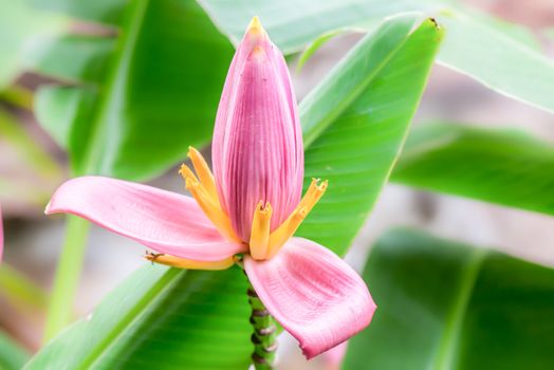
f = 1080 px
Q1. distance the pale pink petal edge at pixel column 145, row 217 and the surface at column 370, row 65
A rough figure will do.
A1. About 20 centimeters, straight-line.

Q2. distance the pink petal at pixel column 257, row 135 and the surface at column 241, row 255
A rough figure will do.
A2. About 8 centimeters, straight-line.

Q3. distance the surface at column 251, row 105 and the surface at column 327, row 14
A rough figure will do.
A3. About 26 centimeters, straight-line.

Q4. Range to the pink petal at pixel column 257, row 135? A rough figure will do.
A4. Its depth is about 56 centimeters.

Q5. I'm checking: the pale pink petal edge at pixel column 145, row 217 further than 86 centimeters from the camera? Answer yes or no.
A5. no

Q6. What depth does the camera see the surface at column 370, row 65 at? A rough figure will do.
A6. Approximately 70 centimeters.

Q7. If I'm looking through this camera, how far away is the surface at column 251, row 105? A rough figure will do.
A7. That's 55 centimeters.

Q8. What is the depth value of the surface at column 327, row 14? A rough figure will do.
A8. 80 centimeters or so.

